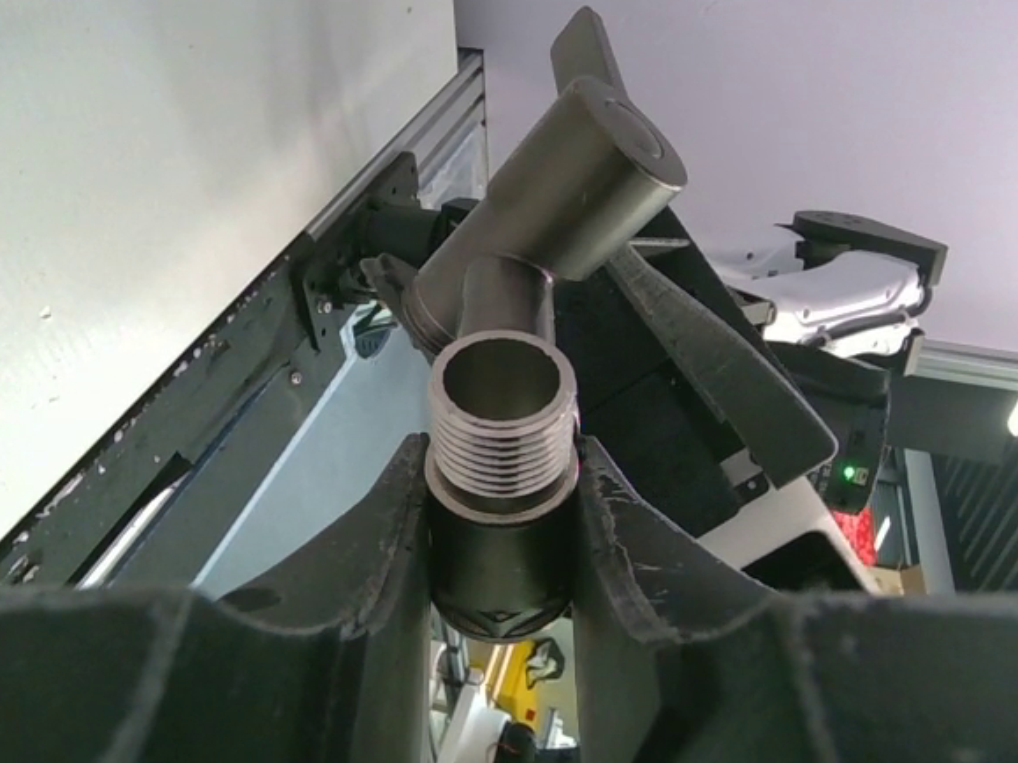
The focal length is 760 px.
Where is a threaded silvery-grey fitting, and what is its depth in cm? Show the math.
Pixel: (477, 459)
Edges: (501, 331), (501, 523)
Span in the image = 523 - 331 = 192 px
True span ~ 2.9 cm
Distance from the camera = focal length * true span / span in the image = 760 * 2.9 / 192 = 11.5 cm
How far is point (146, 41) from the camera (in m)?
0.348
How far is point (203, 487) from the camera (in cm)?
44.1
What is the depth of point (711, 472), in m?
0.231
